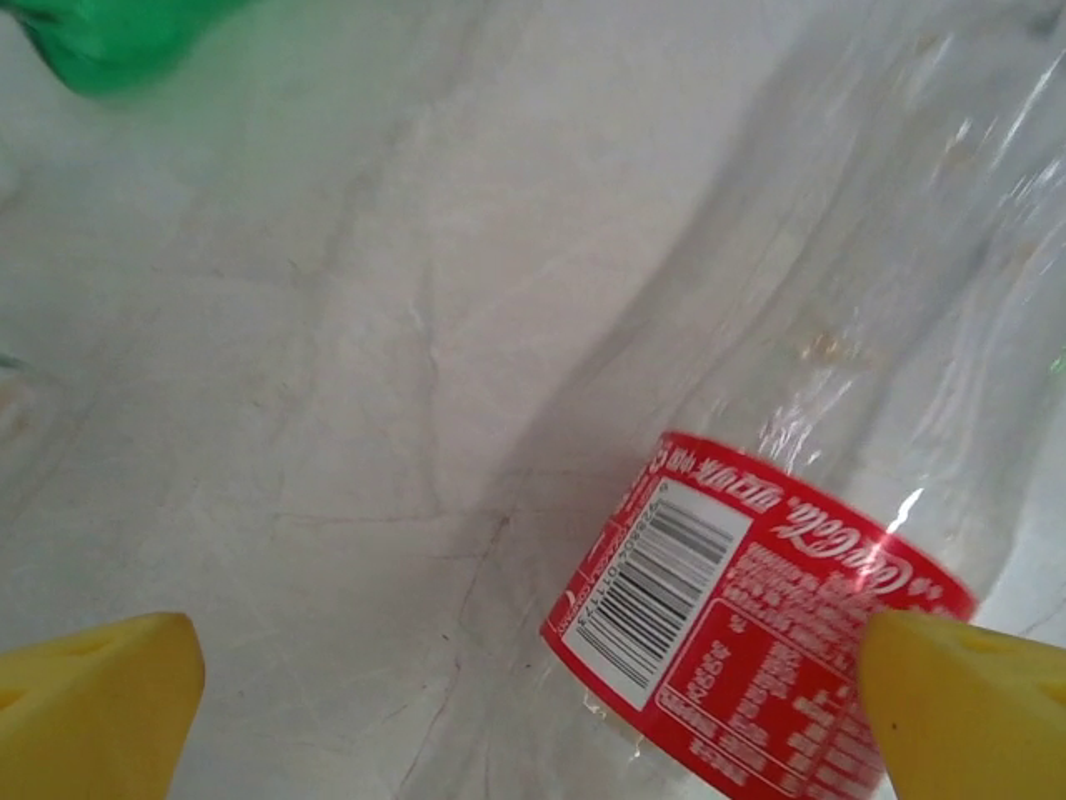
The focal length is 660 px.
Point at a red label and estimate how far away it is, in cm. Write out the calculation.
Position in the image: (717, 609)
Opposite edges: (677, 759), (835, 500)
Size in pixels = √((835 - 677)² + (759 - 500)²) = 303 px
Real size ≈ 4.3 cm
Distance = focal length · real size / size in pixels = 660 · 4.3 / 303 = 9.4 cm
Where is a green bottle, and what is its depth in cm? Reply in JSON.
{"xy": [105, 45], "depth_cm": 15.5}
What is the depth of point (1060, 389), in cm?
15.7
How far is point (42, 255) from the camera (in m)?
0.179
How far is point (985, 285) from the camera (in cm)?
16.2
